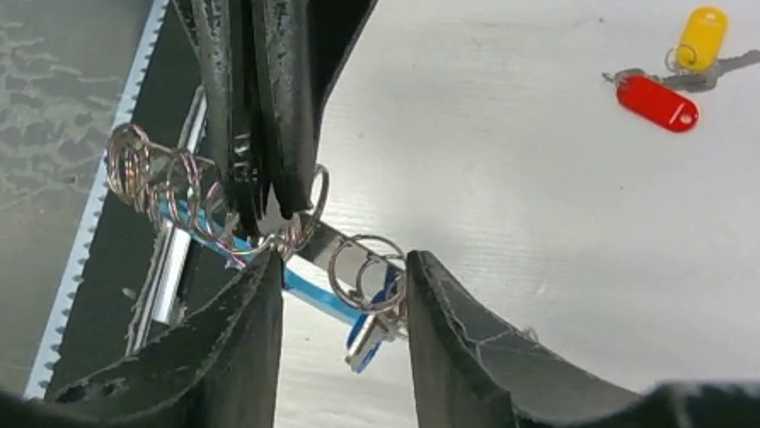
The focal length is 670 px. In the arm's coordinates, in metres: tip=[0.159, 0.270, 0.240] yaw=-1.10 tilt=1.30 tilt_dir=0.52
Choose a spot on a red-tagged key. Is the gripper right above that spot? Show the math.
Red-tagged key: at (639, 92)
Spot straight below the gripper: (346, 263)
Offset right in the image: about 0.139 m
Offset up in the image: about 0.164 m
Image right, in the arm's axes = (cos(yaw), sin(yaw)) = (cos(-1.10), sin(-1.10)) = (0.454, -0.891)
Image up, in the arm's axes = (-sin(yaw), cos(yaw)) = (0.891, 0.454)
Move = offset right * image right + offset up * image up = 0.139 * (0.454, -0.891) + 0.164 * (0.891, 0.454) = (0.209, -0.049) m
Target = tip + move = (0.159, 0.270) + (0.209, -0.049) = (0.368, 0.221) m
Distance to move = sqrt(0.209^2 + (-0.049)^2) = 0.215 m
Lined up (within 0.02 m)? 0.215 >= 0.02, so no
